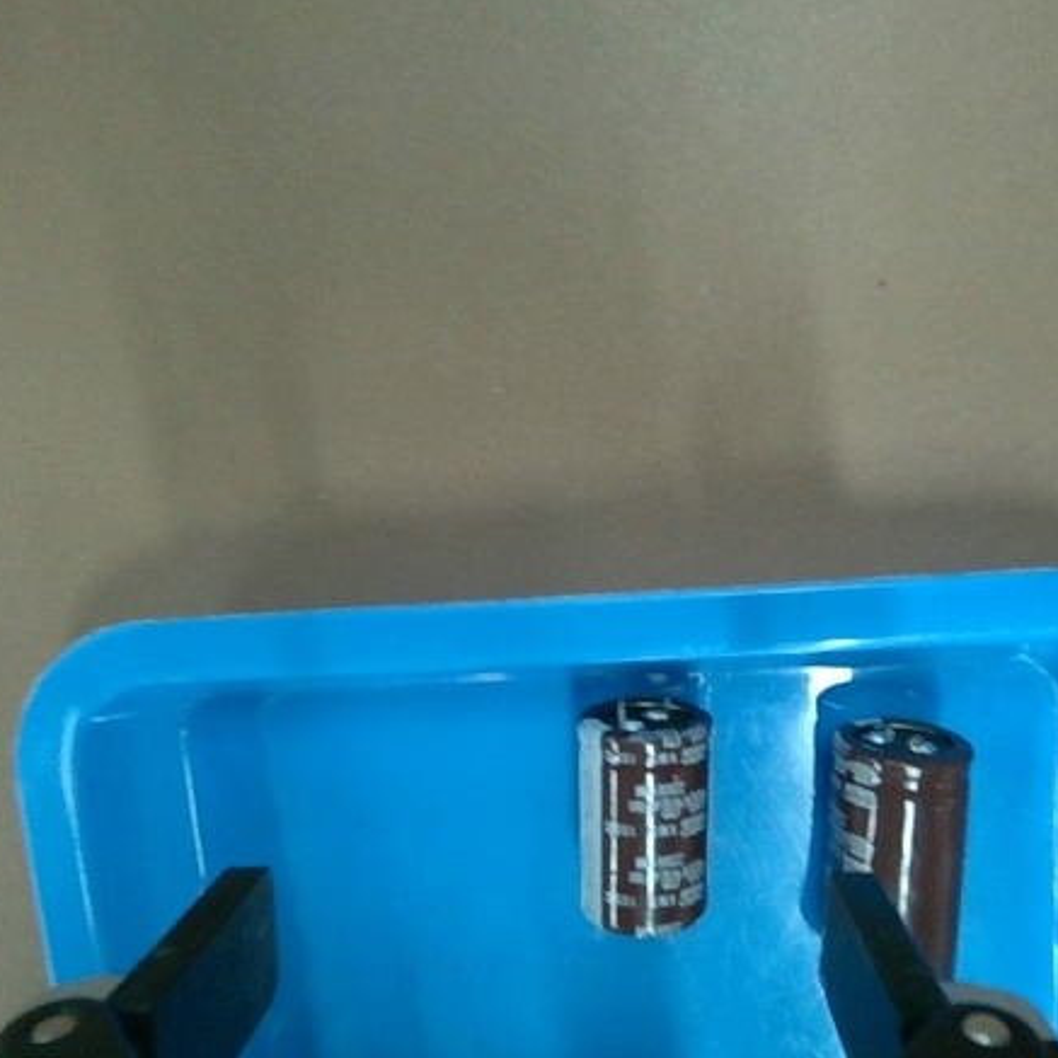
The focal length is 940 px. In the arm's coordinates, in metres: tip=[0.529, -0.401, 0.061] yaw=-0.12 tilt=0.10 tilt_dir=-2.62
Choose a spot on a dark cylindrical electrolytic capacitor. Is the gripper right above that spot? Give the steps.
Dark cylindrical electrolytic capacitor: pixel (642, 744)
Going straight down, the gripper lands at: (578, 822)
Gap right in the image ~ 0.015 m
Gap up in the image ~ 0.019 m
Image right, in the arm's axes = (cos(yaw), sin(yaw)) = (cos(-0.12), sin(-0.12)) = (0.993, -0.120)
Image up, in the arm's axes = (-sin(yaw), cos(yaw)) = (0.120, 0.993)
Move = gap right * image right + gap up * image up = 0.015 * (0.993, -0.120) + 0.019 * (0.120, 0.993) = (0.017, 0.017) m
New position = tip + move = (0.529, -0.401) + (0.017, 0.017) = (0.546, -0.384) m
Length of the move = sqrt(0.017**2 + 0.017**2) = 0.024 m
Lined up (within 0.02 m)? 0.024 >= 0.02, so no
